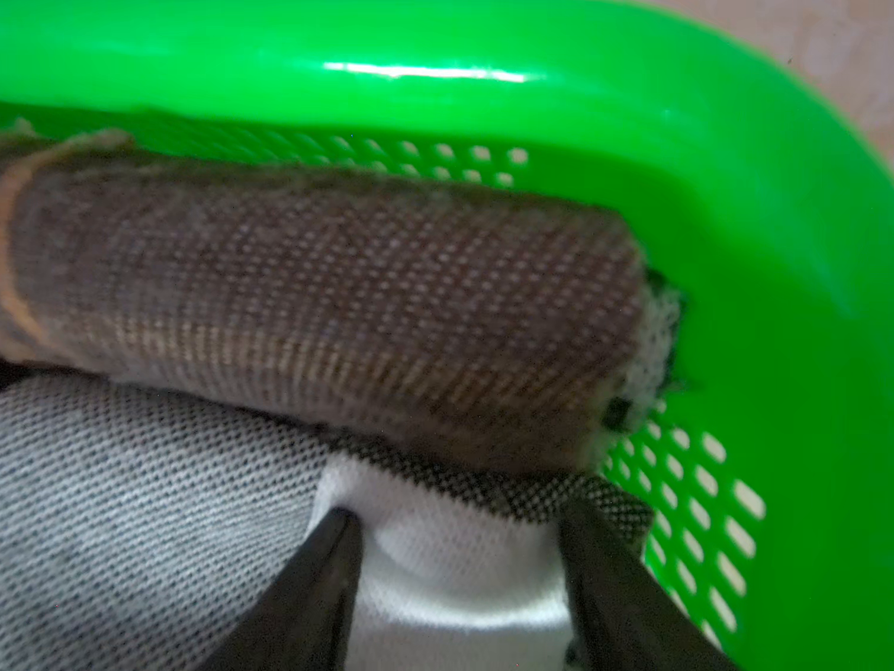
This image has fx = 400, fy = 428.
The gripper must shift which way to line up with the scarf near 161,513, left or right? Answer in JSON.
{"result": "left"}

